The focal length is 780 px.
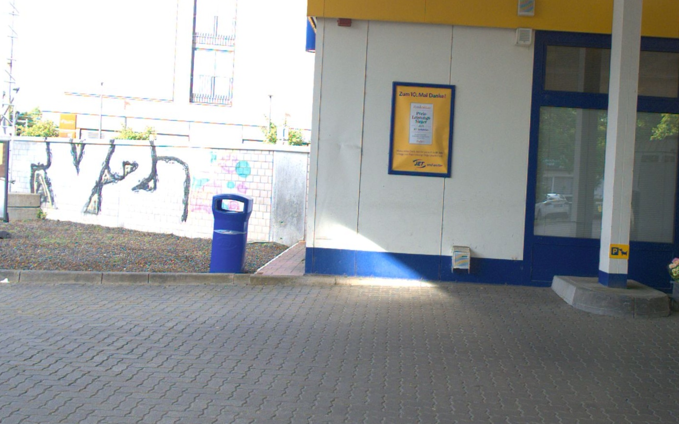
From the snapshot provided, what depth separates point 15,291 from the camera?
29.6 feet

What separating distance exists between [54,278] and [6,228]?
6762 millimetres

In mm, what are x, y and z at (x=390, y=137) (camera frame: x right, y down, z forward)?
(603, -840, 9192)

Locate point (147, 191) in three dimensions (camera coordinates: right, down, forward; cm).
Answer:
(-395, -41, 1647)

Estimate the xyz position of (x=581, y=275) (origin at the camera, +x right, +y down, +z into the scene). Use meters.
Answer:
(2.84, 0.72, 9.08)

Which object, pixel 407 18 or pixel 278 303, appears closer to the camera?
pixel 278 303

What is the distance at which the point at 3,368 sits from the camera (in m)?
5.89

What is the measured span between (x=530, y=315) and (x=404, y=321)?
1292mm

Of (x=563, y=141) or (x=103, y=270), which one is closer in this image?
(x=563, y=141)

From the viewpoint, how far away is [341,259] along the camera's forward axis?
931 cm

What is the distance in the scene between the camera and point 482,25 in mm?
8995

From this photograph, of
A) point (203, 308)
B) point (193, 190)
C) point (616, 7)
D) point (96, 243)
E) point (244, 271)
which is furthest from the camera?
point (193, 190)

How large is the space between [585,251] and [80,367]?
585 centimetres

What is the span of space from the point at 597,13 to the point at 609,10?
14 cm

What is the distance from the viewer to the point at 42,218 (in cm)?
1888

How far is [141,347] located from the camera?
6532 mm

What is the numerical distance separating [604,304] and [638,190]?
6.48 ft

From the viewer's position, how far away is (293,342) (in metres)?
6.55

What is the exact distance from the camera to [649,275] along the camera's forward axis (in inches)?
358

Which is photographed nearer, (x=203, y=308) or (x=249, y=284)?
(x=203, y=308)

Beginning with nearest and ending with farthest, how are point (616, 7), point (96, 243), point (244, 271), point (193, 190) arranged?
point (616, 7), point (244, 271), point (96, 243), point (193, 190)

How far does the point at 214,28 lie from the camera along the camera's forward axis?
1565 inches

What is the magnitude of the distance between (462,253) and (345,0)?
10.3 feet
